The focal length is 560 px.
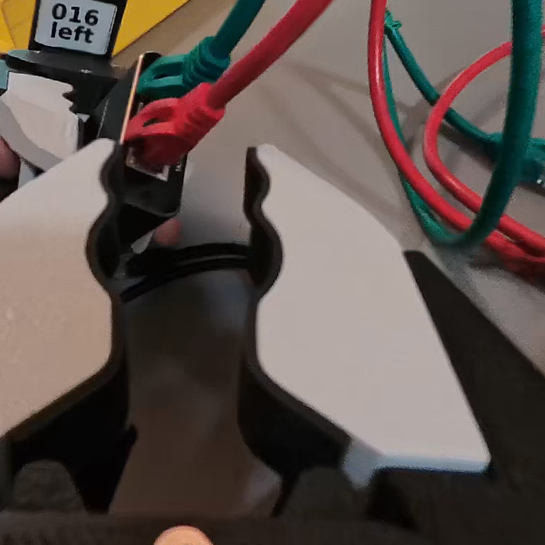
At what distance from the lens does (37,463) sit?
62 mm

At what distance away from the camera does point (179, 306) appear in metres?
0.260

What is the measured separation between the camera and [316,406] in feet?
0.244

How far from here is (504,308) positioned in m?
0.207

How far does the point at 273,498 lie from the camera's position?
193 mm

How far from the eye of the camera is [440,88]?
29.4 cm

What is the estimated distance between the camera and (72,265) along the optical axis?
0.087 meters

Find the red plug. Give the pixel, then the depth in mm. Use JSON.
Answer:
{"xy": [163, 127], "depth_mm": 141}
